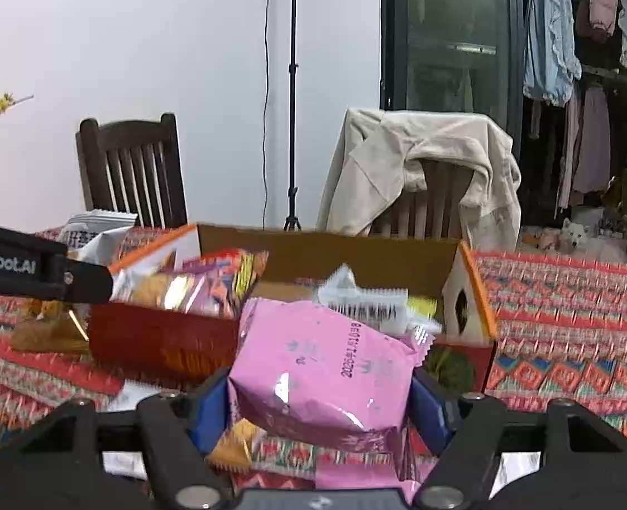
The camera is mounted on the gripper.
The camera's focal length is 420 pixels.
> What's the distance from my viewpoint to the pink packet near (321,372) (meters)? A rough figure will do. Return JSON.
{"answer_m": 0.12}
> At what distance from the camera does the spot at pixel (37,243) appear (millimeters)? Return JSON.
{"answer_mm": 105}
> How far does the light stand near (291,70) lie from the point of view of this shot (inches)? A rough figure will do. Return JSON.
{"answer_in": 67}
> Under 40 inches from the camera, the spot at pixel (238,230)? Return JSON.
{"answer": true}
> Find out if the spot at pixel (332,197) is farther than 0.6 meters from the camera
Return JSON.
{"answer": true}
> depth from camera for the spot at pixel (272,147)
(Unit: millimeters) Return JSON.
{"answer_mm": 1816}
